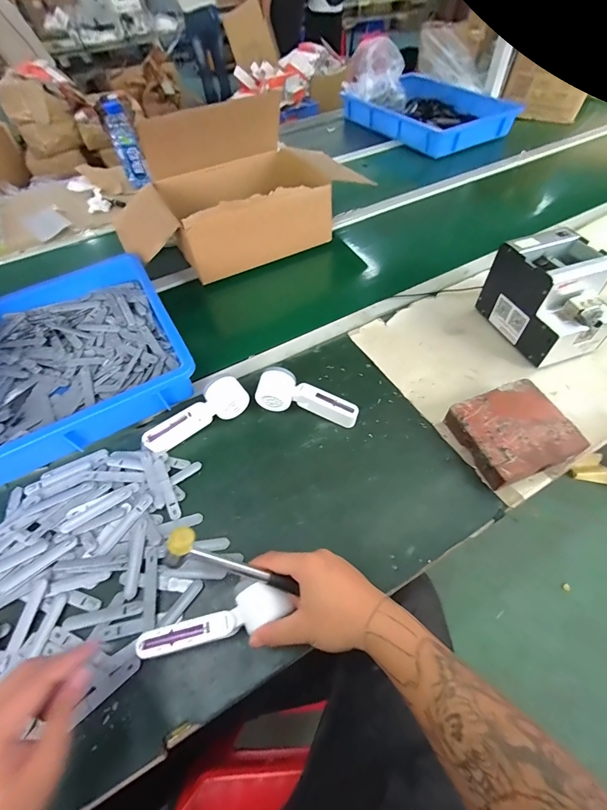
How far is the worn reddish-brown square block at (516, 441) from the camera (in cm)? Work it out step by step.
Edge pixels: (476, 468), (576, 427)
Physical span ≈ 16.2 cm
Span in pixels = sqrt((576 - 476)^2 + (468 - 427)^2) = 108 px
Focal length ≈ 350 px
Distance = focal length * physical span / span in pixels = 350 * 16.2 / 108 = 52.5 cm
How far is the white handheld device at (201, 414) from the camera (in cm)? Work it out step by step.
Edge pixels: (151, 452), (242, 385)
Physical span ≈ 18.2 cm
Span in pixels = sqrt((242 - 151)^2 + (452 - 385)^2) = 113 px
Distance = focal length * physical span / span in pixels = 350 * 18.2 / 113 = 56.4 cm
